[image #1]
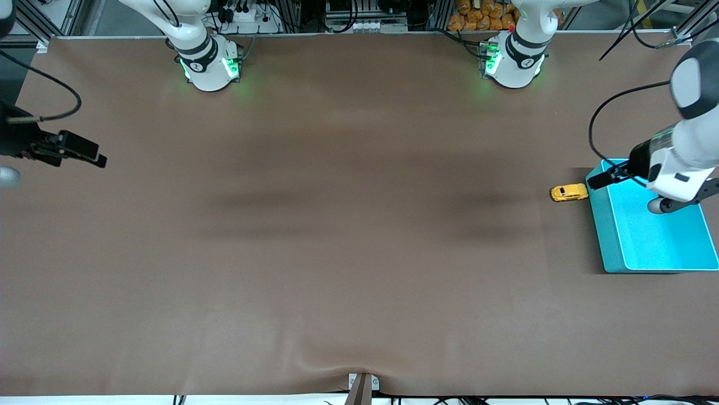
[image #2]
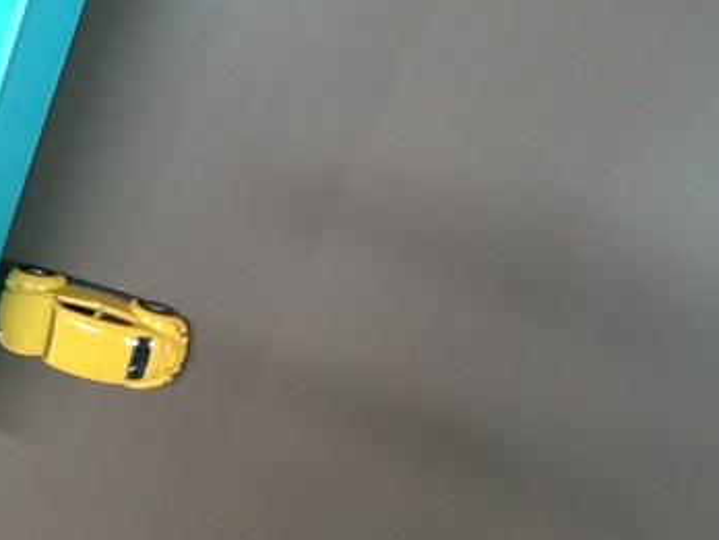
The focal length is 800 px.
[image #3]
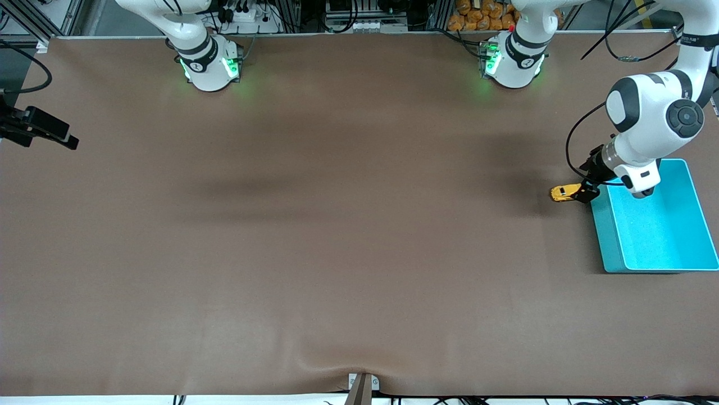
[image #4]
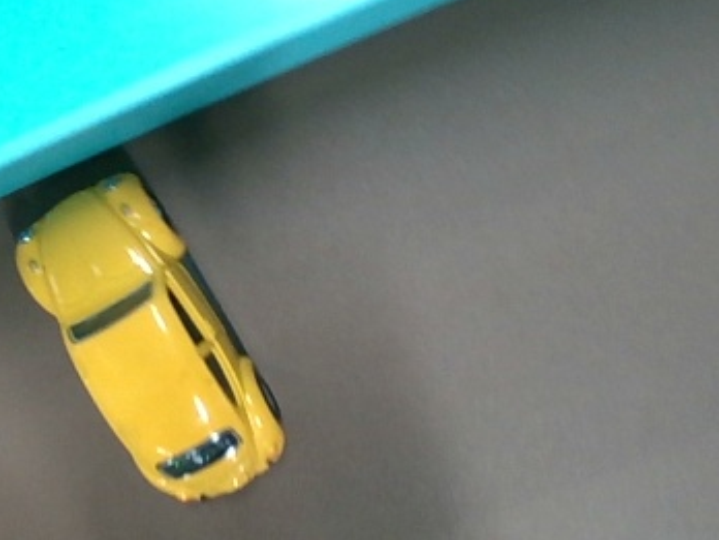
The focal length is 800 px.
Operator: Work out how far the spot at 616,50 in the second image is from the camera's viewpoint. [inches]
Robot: 16.3
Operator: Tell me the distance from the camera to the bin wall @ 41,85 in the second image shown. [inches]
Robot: 15.0
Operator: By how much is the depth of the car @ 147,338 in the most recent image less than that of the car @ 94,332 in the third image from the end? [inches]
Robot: 7.0
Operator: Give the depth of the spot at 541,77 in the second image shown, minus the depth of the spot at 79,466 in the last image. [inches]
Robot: 6.1
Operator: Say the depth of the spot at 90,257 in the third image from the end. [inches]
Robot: 16.9
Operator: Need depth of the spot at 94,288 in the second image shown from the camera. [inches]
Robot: 17.0
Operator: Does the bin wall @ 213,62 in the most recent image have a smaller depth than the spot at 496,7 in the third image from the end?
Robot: yes
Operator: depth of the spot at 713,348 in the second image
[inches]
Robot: 17.8
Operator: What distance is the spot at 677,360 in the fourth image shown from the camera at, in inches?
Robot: 10.6
